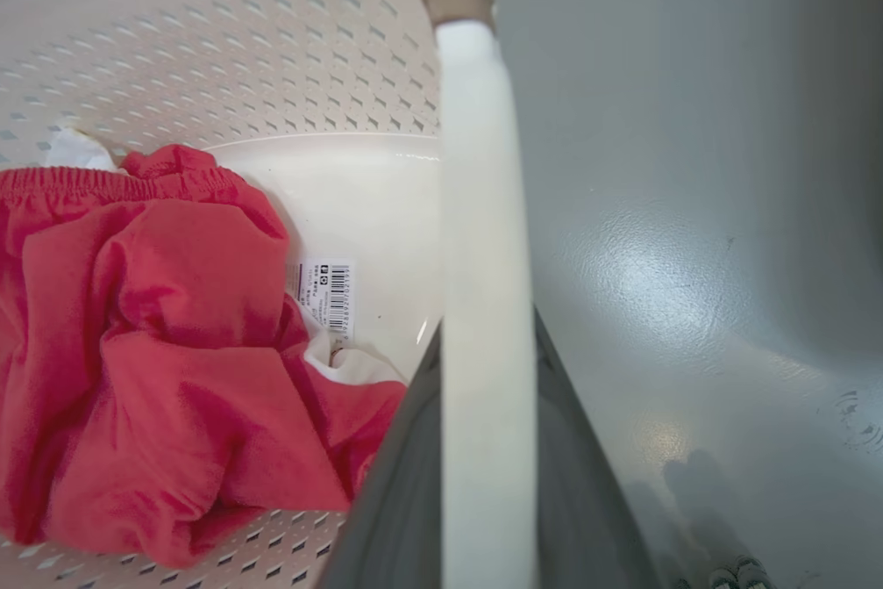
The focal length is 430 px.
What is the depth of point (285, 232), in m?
0.22
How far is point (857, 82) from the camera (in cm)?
18.1
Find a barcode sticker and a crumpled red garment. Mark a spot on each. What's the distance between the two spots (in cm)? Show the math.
Barcode sticker: at (329, 295), depth: about 22.9 cm
Crumpled red garment: at (138, 344), depth: about 14.7 cm
Gap in the image plane: about 4.2 cm
Depth gap = 22.9 - 14.7 = 8.2 cm
Distance = sqrt(gap in the image plane^2 + depth gap^2) = sqrt(4.2^2 + 8.2^2) = 9.2 cm
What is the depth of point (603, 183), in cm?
20.6
